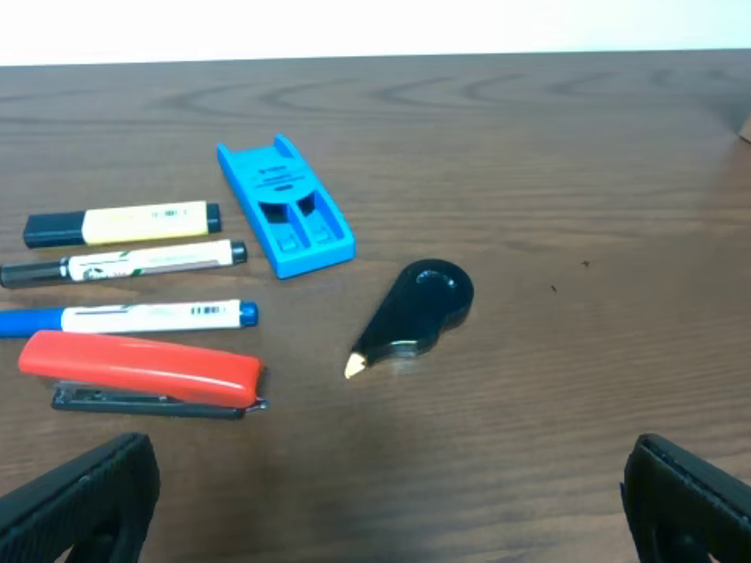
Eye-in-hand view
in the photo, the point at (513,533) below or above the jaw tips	below
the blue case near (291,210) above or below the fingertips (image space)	above
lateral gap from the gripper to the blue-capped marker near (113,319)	left 15 centimeters
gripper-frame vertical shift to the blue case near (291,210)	down 3 centimeters
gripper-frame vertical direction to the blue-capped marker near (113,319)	down
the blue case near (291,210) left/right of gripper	left
